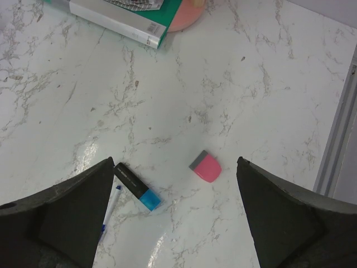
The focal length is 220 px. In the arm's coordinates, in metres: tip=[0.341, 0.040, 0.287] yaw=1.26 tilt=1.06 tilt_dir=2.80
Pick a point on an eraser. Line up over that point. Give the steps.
Eraser: pixel (205, 166)
Spot straight below the gripper: (168, 173)
Error right in the image ~ 0.068 m
Error up in the image ~ 0.013 m
Image right, in the arm's axes = (cos(yaw), sin(yaw)) = (cos(1.26), sin(1.26)) = (0.306, 0.952)
Image up, in the arm's axes = (-sin(yaw), cos(yaw)) = (-0.952, 0.306)
Move = error right * image right + error up * image up = 0.068 * (0.306, 0.952) + 0.013 * (-0.952, 0.306) = (0.008, 0.069) m
New position = tip + move = (0.341, 0.040) + (0.008, 0.069) = (0.349, 0.109) m
Length of the move = sqrt(0.008**2 + 0.069**2) = 0.069 m
Lined up already (within 0.02 m)? 0.069 >= 0.02, so no
